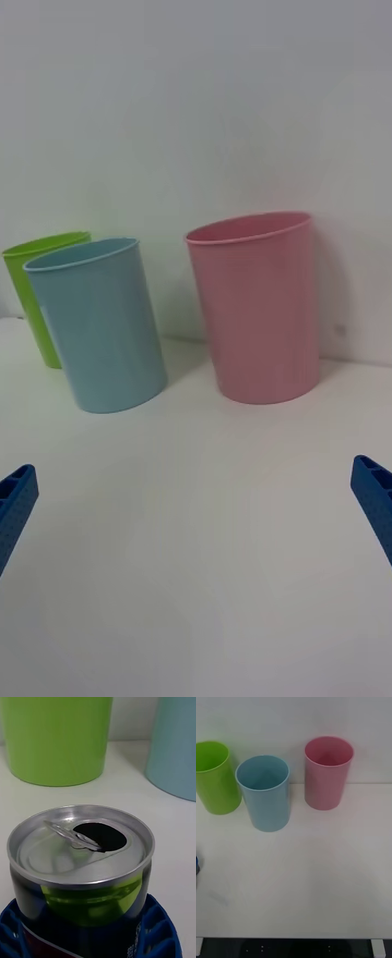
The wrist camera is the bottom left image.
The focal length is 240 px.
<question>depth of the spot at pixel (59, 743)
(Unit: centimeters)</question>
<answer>approx. 28.8 centimeters</answer>
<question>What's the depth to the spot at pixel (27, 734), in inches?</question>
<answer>approx. 11.1 inches</answer>
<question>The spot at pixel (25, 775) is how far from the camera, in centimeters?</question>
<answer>approx. 32.0 centimeters</answer>
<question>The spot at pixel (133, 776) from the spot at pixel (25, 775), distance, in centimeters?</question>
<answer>approx. 16.4 centimeters</answer>
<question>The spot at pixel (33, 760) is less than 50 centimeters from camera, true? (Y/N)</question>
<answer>Y</answer>
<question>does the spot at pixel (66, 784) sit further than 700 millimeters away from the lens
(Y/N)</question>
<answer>N</answer>
